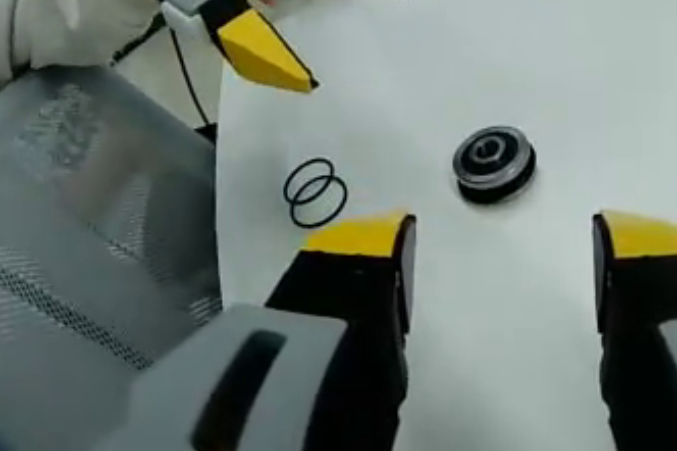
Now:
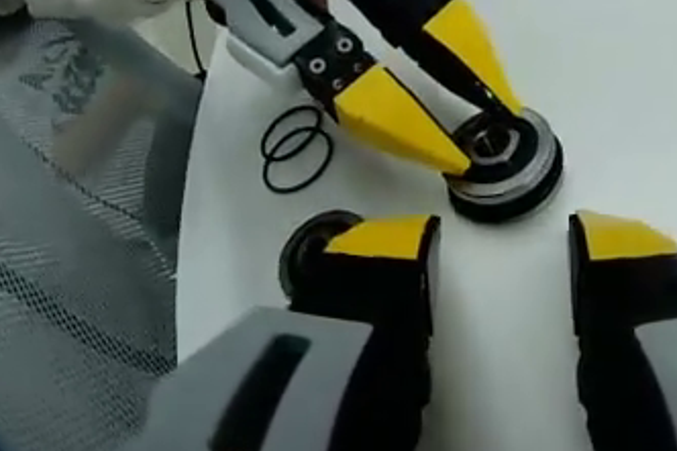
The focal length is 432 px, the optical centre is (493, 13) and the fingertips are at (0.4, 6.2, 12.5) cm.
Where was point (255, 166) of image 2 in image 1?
[282, 208]
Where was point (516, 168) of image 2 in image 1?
[494, 167]
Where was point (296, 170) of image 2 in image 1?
[319, 209]
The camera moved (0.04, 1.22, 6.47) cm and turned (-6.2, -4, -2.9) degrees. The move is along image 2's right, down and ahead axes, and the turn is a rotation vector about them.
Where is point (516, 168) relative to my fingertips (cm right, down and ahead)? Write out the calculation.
Same point in image 1: (494, 167)
Lens distortion: too large to triangulate
Depth by eye ≈ 13.2 cm
Right of the camera ≈ 0.8 cm
Down from the camera ≈ 5.0 cm
Offset = (right, down, depth) − fingertips = (0.8, 5.0, 13.2) − (0.4, 6.2, 12.5) = (0.4, -1.2, 0.7) cm
Would the fingertips close on that exact spot? maybe
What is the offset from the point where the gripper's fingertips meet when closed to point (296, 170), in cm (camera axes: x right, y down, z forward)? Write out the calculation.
Same point in image 1: (319, 209)
Lens distortion: too large to triangulate
Depth by eye ≈ 18.9 cm
Right of the camera ≈ -9.8 cm
Down from the camera ≈ 7.8 cm
Offset = (right, down, depth) − fingertips = (-9.8, 7.8, 18.9) − (0.4, 6.2, 12.5) = (-10.2, 1.6, 6.4) cm
Would the fingertips close on that exact spot? no
